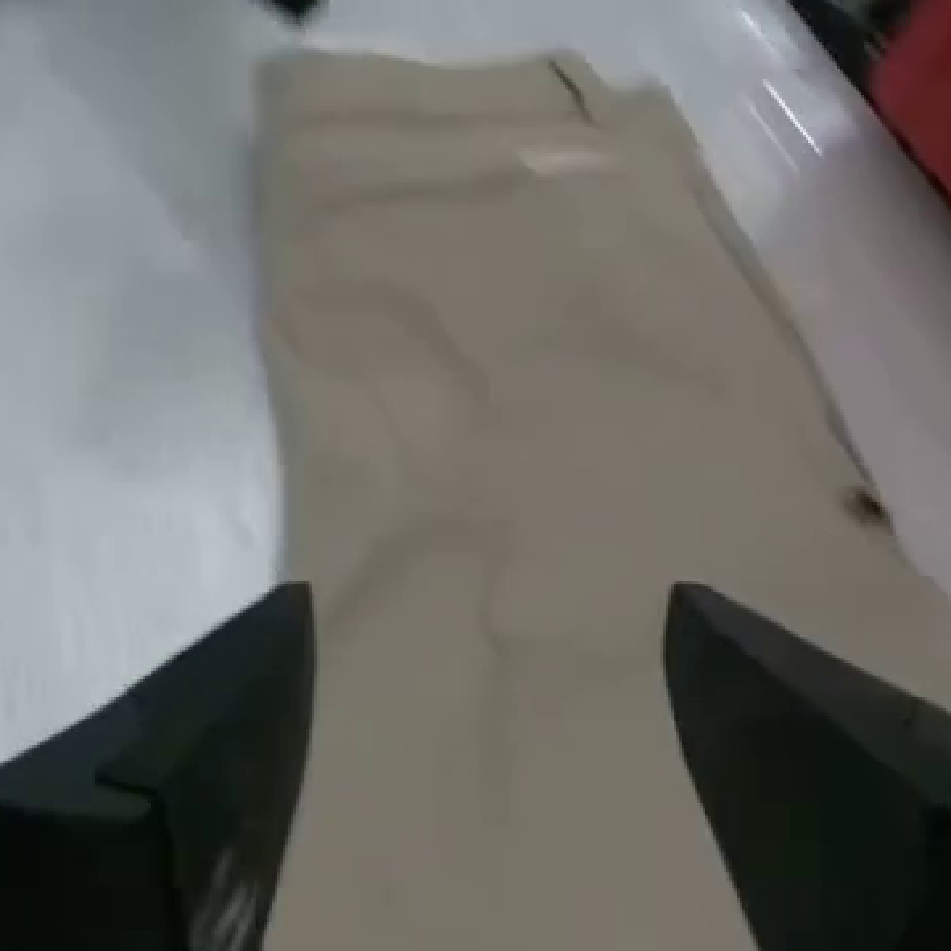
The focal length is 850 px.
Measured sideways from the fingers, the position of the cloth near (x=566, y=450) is 6 centimetres right.
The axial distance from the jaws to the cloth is 26 centimetres.
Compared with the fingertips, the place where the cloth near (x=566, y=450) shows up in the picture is higher.
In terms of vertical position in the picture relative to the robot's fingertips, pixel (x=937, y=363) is further up.
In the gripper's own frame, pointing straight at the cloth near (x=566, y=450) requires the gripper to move down.
